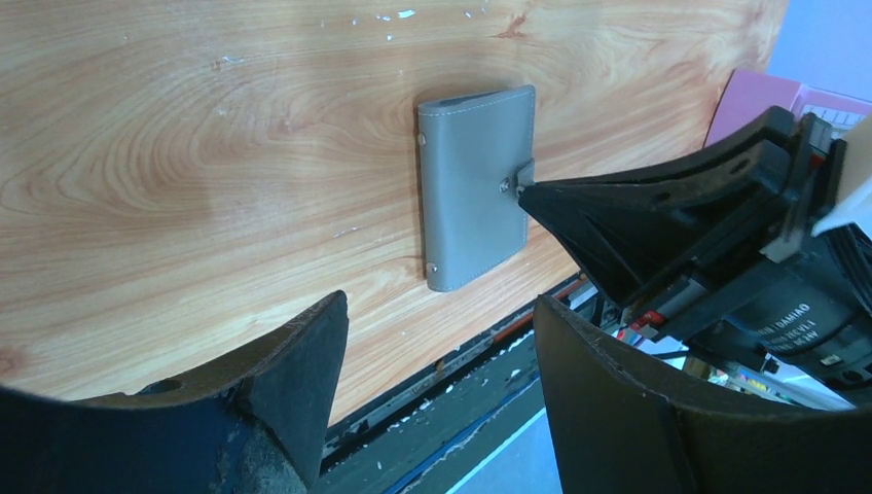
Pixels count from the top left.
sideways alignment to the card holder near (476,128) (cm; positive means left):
-1.8
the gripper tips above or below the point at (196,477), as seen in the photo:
above
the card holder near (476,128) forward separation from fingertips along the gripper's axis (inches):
4.4
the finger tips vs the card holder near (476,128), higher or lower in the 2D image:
lower
